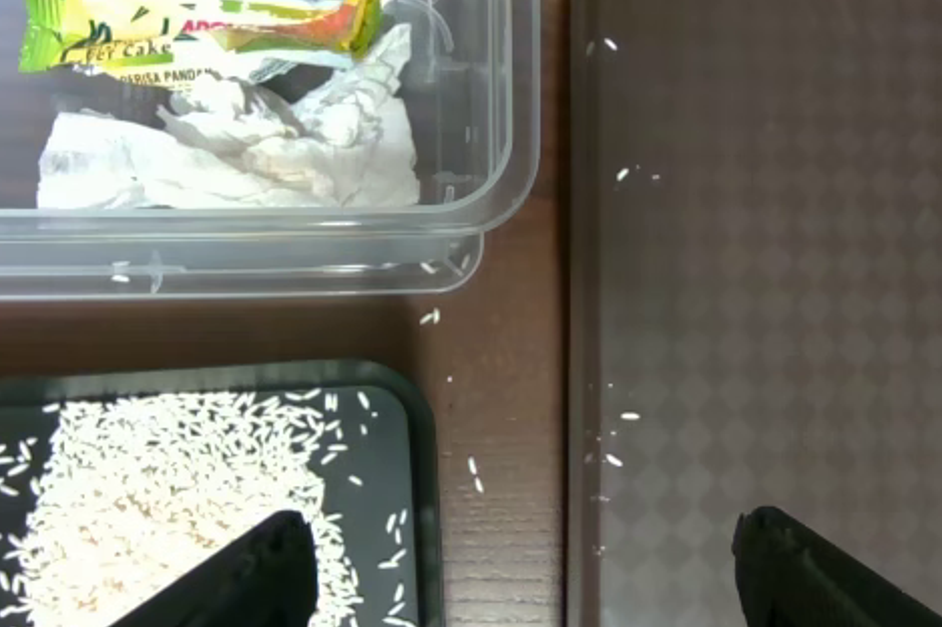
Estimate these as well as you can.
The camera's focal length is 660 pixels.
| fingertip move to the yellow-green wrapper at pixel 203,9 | left by 11.4 cm, up by 6.8 cm, forward by 18.6 cm |
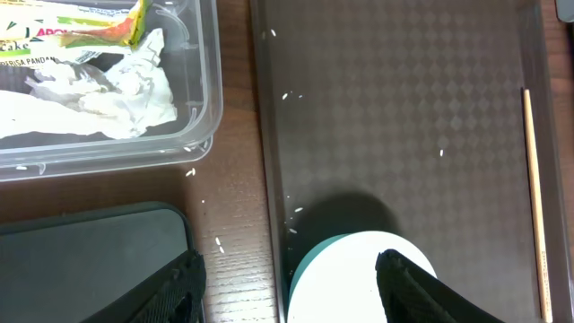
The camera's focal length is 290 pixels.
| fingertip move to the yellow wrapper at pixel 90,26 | left by 13.5 cm, up by 6.9 cm, forward by 14.5 cm |
